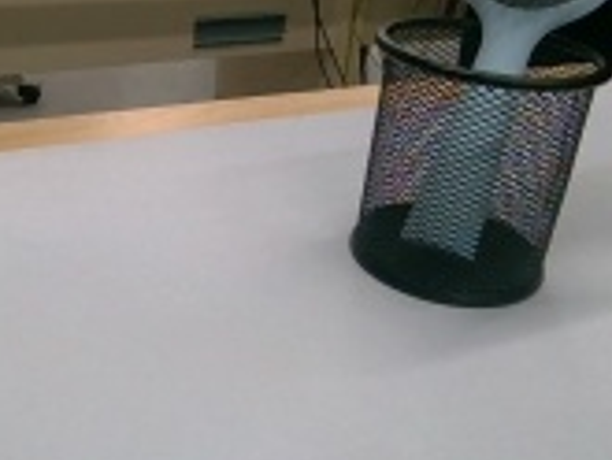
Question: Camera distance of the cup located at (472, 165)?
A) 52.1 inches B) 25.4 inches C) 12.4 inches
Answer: C)

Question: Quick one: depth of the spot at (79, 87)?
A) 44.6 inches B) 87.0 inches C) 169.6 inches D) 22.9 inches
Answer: B)

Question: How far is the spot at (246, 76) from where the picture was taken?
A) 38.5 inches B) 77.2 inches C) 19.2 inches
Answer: B)

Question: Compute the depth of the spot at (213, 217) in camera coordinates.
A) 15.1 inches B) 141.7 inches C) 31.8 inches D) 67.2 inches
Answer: A)

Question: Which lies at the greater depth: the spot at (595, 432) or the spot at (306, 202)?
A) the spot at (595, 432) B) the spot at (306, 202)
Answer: B)

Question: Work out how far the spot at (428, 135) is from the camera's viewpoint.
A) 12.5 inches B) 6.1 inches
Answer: A)

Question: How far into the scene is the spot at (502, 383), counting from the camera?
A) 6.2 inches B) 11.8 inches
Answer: B)

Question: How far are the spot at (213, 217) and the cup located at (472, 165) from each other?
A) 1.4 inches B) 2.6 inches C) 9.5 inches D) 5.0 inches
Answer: D)

